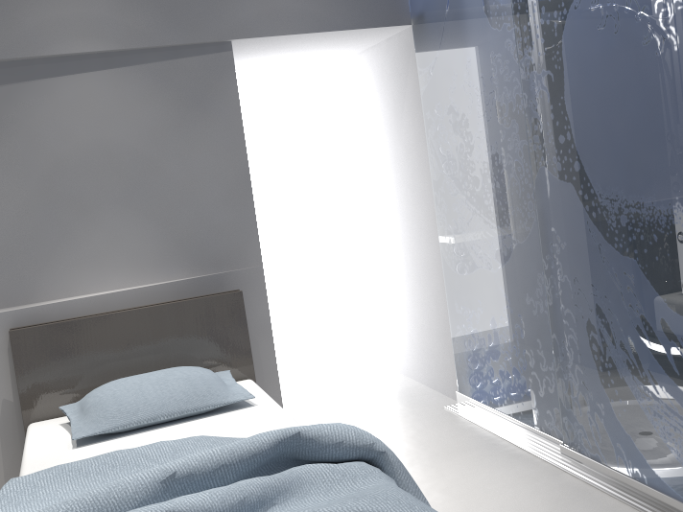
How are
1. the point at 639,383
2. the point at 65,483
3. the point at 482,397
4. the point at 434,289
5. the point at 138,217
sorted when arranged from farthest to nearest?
the point at 434,289 > the point at 482,397 > the point at 138,217 > the point at 639,383 > the point at 65,483

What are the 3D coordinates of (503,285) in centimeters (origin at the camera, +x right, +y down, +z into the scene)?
(73, 13, 386)

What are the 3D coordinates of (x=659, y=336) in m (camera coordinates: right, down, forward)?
(1.05, 0.26, 2.85)

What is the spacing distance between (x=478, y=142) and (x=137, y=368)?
1837 millimetres

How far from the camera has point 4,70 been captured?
3.75 meters

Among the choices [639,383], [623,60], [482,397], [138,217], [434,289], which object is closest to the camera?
[623,60]

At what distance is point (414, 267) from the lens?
4.86 meters

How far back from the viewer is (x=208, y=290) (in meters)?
4.06

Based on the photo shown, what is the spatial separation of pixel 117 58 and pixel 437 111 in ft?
5.12

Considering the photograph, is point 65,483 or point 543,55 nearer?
point 65,483

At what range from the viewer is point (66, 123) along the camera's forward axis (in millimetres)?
3847

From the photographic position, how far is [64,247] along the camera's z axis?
388cm

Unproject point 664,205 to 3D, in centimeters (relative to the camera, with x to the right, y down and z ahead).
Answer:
(102, -16, 271)

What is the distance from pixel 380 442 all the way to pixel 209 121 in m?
2.11

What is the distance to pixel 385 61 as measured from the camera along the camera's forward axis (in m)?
4.79

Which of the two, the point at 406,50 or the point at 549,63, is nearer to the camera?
the point at 549,63

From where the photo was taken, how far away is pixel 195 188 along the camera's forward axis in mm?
4048

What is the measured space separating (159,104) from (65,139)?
46 cm

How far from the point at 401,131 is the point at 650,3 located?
2209 millimetres

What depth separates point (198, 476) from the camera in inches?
91.8

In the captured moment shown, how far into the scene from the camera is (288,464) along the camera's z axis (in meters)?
2.52

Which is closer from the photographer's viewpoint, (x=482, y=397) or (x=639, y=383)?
(x=639, y=383)

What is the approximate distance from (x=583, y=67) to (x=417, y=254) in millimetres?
1969
